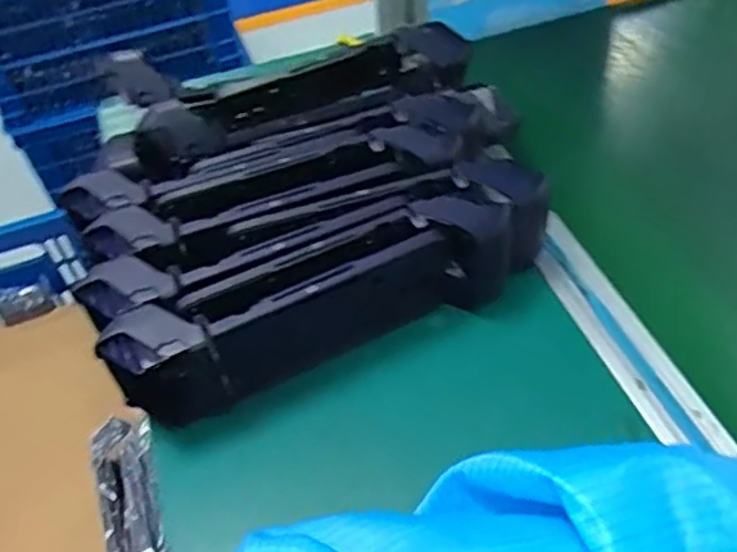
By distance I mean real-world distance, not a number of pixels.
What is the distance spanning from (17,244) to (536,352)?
926mm

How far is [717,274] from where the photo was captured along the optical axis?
72.6 centimetres

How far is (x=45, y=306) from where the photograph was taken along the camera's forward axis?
119.7 cm

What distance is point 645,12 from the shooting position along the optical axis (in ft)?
2.723

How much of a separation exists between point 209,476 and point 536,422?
21.3 centimetres

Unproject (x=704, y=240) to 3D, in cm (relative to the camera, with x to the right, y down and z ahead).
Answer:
(34.3, -3.6, 73.2)

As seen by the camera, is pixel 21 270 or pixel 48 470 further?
pixel 48 470

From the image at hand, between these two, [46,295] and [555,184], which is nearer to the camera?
[555,184]

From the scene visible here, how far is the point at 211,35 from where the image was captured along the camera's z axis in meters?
1.212

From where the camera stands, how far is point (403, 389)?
0.488 meters

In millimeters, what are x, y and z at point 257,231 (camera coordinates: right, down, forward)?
(-74, -30, 478)

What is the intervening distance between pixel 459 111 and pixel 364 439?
258mm

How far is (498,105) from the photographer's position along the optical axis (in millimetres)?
557

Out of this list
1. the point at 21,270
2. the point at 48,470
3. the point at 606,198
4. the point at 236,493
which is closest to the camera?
the point at 236,493

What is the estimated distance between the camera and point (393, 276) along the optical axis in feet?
1.572

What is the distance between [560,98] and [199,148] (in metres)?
0.415

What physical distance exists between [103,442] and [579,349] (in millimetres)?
671

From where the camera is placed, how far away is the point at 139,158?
0.549 metres

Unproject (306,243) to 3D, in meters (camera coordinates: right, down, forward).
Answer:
(-0.040, -0.021, 0.466)

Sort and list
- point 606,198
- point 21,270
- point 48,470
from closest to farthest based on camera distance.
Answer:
1. point 606,198
2. point 21,270
3. point 48,470

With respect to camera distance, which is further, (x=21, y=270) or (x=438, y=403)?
(x=21, y=270)

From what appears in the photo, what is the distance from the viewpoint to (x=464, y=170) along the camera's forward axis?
0.502 meters

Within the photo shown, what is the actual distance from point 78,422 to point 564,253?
1252mm
